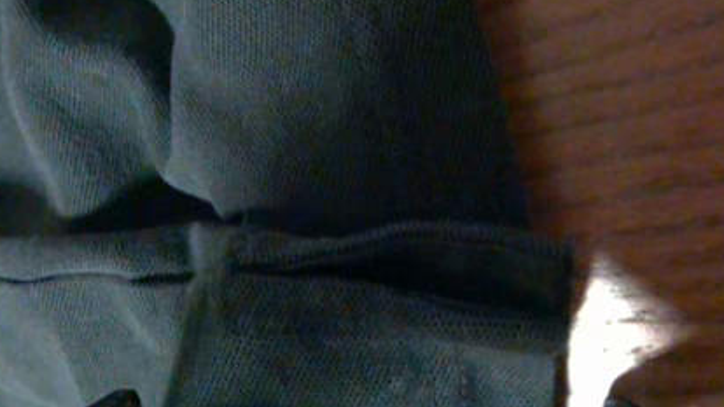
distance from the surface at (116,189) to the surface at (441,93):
7 cm
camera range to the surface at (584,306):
9 cm
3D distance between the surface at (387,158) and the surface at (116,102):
6 cm
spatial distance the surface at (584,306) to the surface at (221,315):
6 cm
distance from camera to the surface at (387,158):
9 cm
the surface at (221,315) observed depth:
9 cm
